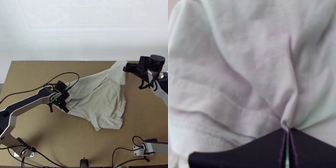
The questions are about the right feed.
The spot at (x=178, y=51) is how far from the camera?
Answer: 14.7 cm.
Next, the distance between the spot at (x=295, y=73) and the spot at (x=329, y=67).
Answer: 3.1 cm.
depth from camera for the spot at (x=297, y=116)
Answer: 11.5 cm.
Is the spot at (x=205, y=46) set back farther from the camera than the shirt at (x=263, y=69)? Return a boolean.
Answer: True
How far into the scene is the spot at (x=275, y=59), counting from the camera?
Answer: 12.2 cm.
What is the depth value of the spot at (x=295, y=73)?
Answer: 11.9 cm.
